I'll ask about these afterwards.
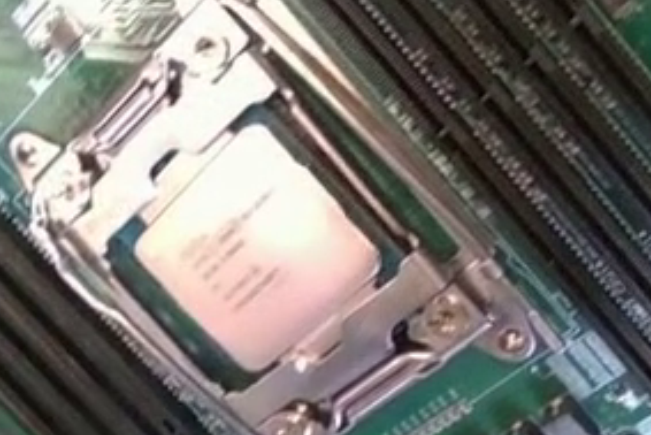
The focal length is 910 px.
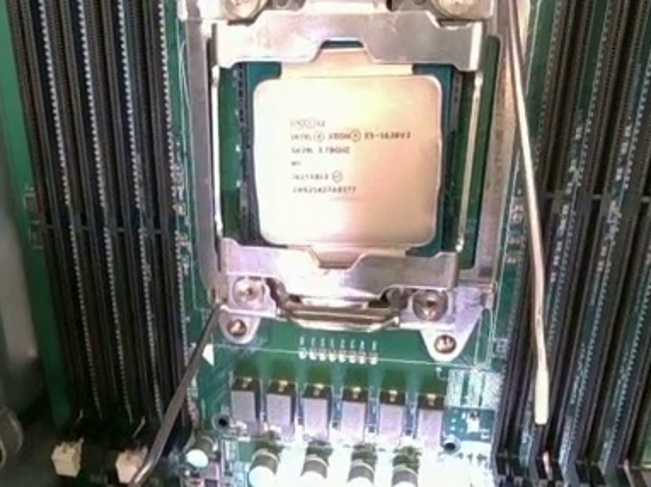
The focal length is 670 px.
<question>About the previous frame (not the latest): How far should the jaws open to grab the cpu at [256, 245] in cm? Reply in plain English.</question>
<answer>Around 3.9 centimetres, I'd say.</answer>
